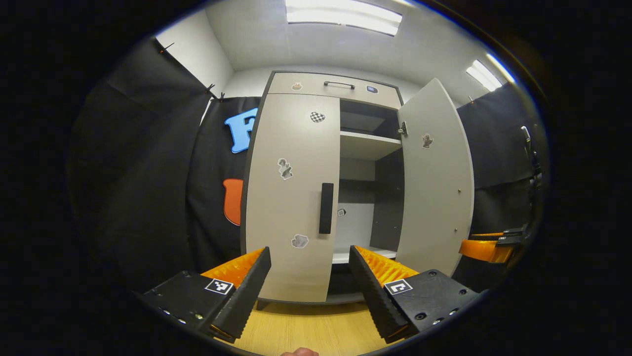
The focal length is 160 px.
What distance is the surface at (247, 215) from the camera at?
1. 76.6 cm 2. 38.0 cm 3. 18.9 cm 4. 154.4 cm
2.
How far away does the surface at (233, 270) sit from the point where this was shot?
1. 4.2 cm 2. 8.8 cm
2.
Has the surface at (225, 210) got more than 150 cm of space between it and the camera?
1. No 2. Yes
1.
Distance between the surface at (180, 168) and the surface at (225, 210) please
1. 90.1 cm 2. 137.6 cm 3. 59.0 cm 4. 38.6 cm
4.
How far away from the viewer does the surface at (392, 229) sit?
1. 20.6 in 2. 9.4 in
1.
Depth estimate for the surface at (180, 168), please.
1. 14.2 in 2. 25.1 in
2.
